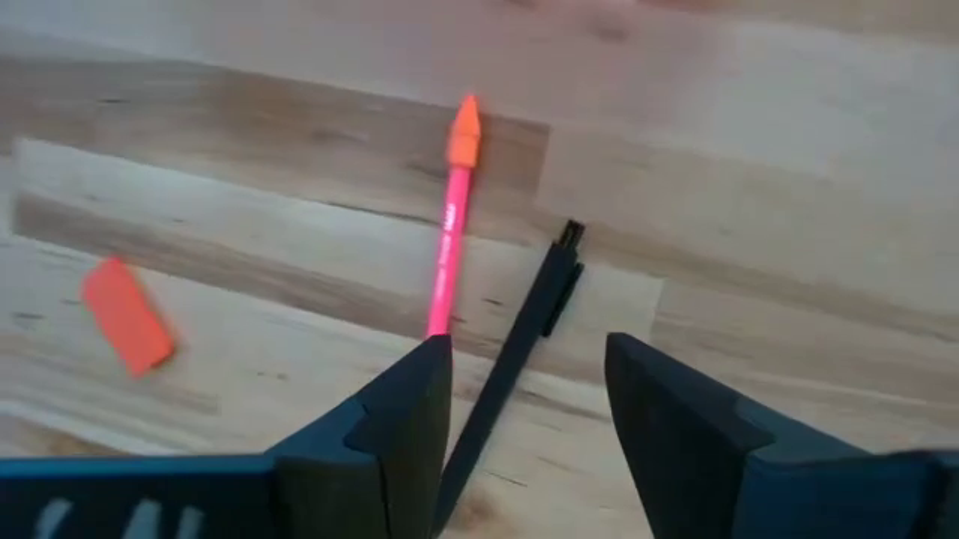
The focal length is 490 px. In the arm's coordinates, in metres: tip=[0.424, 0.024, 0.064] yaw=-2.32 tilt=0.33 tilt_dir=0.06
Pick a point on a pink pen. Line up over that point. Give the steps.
Pink pen: at (465, 134)
Spot straight below the gripper: (566, 299)
Error right in the image ≈ -0.037 m
Error up in the image ≈ 0.059 m
Image right, in the arm's axes = (cos(yaw), sin(yaw)) = (cos(-2.32), sin(-2.32)) = (-0.681, -0.732)
Image up, in the arm's axes = (-sin(yaw), cos(yaw)) = (0.732, -0.681)
Move = error right * image right + error up * image up = -0.037 * (-0.681, -0.732) + 0.059 * (0.732, -0.681) = (0.068, -0.013) m
New position = tip + move = (0.424, 0.024) + (0.068, -0.013) = (0.492, 0.011) m
Length of the move = sqrt(0.068^2 + (-0.013)^2) = 0.069 m
Lined up before moving (within 0.02 m)? 0.069 >= 0.02, so no
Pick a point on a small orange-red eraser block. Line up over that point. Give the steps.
Small orange-red eraser block: at (114, 298)
Spot straight below the gripper: (566, 299)
Error right in the image ≈ -0.197 m
Error up in the image ≈ -0.007 m
Image right, in the arm's axes = (cos(yaw), sin(yaw)) = (cos(-2.32), sin(-2.32)) = (-0.681, -0.732)
Image up, in the arm's axes = (-sin(yaw), cos(yaw)) = (0.732, -0.681)
Move = error right * image right + error up * image up = -0.197 * (-0.681, -0.732) + (-0.007) * (0.732, -0.681) = (0.129, 0.149) m
New position = tip + move = (0.424, 0.024) + (0.129, 0.149) = (0.553, 0.173) m
Length of the move = sqrt(0.129^2 + 0.149^2) = 0.197 m
Lined up before moving (within 0.02 m)? 0.197 >= 0.02, so no
